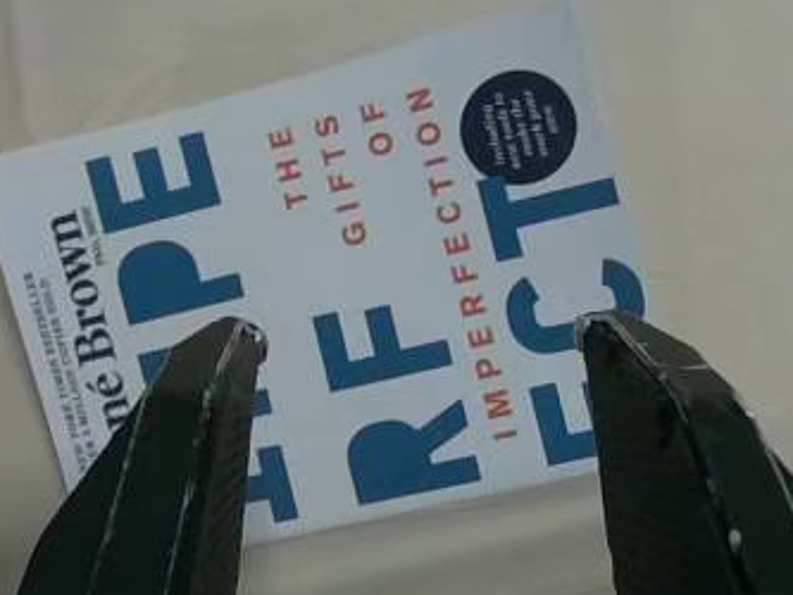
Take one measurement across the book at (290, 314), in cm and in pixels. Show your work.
True size ≈ 20.3 cm
Opposite edges: (37, 385), (631, 219)
Size in the image = √((631 − 37)² + (385 − 219)²) = 617 px
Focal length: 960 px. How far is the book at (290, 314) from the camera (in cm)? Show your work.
Distance = focal length × true size ÷ size in the image = 960 × 20.3 ÷ 617 = 31.6 cm
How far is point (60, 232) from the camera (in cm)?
32.0
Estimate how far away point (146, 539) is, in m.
0.073
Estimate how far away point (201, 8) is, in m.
0.411
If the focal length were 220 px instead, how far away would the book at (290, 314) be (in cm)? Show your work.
Distance = focal length × true size ÷ size in the image = 220 × 20.3 ÷ 617 = 7.2 cm
